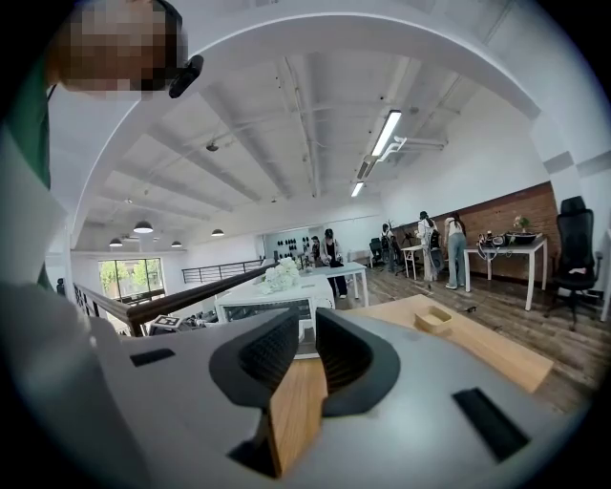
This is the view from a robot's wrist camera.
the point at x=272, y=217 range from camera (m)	5.92
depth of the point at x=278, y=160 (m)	3.78
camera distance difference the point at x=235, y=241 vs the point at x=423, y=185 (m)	2.45
